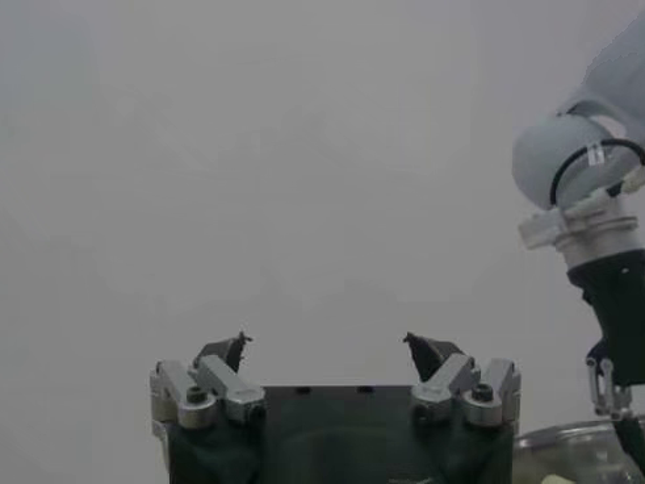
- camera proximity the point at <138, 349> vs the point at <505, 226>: The point at <138, 349>.
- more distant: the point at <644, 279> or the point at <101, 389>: The point at <101, 389>.
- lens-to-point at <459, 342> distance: 27 in.
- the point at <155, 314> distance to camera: 26 in.
